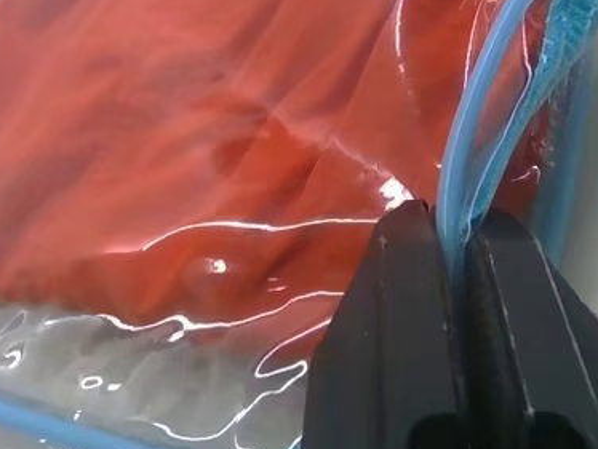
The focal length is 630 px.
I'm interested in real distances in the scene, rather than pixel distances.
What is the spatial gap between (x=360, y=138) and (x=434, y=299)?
0.049 metres

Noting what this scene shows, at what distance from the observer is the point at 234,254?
11.2 centimetres

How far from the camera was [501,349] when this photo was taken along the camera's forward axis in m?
0.065

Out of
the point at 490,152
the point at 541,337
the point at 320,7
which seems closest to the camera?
the point at 541,337

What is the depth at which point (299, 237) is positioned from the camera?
4.24 inches

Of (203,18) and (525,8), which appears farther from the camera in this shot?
(203,18)

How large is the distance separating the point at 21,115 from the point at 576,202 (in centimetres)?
12.9

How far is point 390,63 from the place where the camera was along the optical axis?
11.2 centimetres

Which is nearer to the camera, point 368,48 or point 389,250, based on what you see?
point 389,250

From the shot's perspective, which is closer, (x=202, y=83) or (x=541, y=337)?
(x=541, y=337)

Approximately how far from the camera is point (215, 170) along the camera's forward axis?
0.124 m

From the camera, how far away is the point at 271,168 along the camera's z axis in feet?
0.382

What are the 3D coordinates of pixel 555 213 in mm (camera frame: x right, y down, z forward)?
(45, -2, 106)

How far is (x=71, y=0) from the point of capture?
0.169m

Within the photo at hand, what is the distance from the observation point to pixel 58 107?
0.502 feet

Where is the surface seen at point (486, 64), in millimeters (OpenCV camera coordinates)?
(28, -24, 90)

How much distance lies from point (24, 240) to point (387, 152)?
8.4 cm

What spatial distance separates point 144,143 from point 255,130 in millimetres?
28

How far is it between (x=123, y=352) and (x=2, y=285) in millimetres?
38

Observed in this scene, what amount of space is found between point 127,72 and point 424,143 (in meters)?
0.079

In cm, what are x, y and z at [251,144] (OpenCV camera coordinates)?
(-0.9, -1.6, 12.2)

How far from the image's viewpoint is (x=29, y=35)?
0.557 ft

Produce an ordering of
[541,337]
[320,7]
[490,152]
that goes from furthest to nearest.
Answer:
[320,7], [490,152], [541,337]
